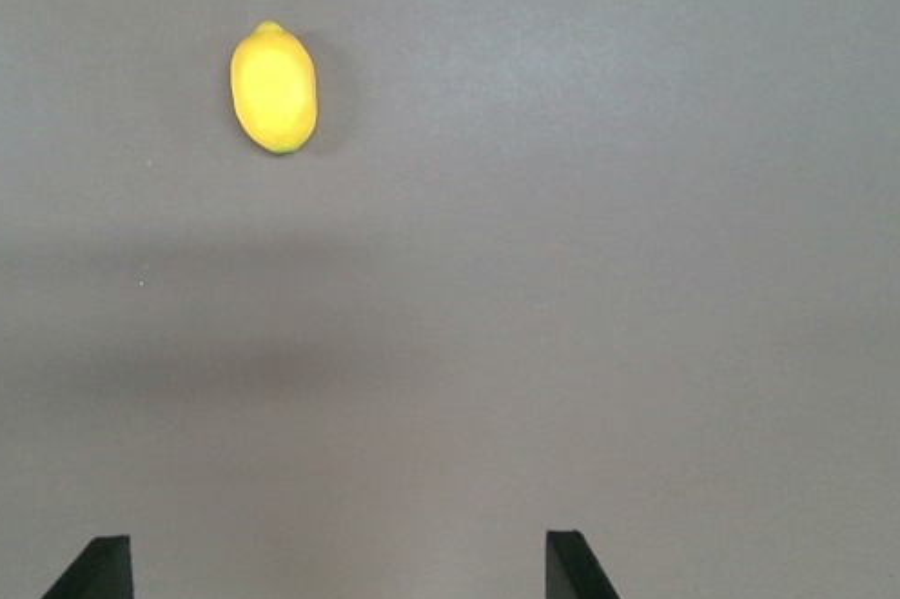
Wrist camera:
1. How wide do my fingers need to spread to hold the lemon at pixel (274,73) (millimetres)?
56 millimeters.
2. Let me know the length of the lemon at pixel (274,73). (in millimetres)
89 millimeters.
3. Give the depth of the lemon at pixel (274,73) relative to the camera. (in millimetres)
476 millimeters.
